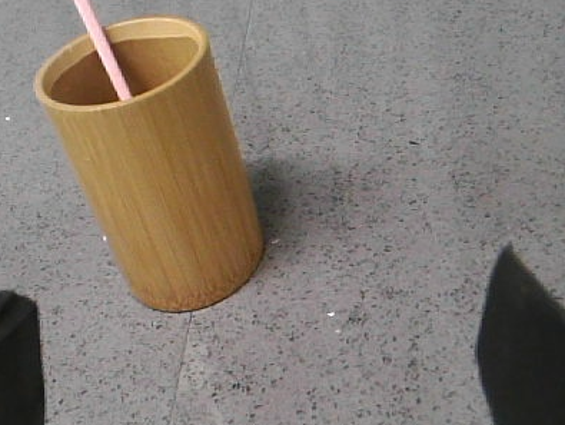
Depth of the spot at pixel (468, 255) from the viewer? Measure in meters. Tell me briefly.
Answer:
Seen from the camera, the spot at pixel (468, 255) lies at a depth of 0.364 metres.
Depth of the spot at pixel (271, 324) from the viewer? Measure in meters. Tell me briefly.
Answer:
Seen from the camera, the spot at pixel (271, 324) lies at a depth of 0.355 metres.
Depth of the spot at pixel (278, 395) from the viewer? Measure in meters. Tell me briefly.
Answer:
Seen from the camera, the spot at pixel (278, 395) lies at a depth of 0.326 metres.
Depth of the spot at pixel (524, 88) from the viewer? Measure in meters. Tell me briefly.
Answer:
Seen from the camera, the spot at pixel (524, 88) lies at a depth of 0.453 metres.
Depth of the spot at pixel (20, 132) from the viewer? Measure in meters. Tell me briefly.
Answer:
Seen from the camera, the spot at pixel (20, 132) lies at a depth of 0.541 metres.
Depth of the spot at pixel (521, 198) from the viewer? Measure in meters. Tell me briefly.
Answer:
Seen from the camera, the spot at pixel (521, 198) lies at a depth of 0.385 metres.
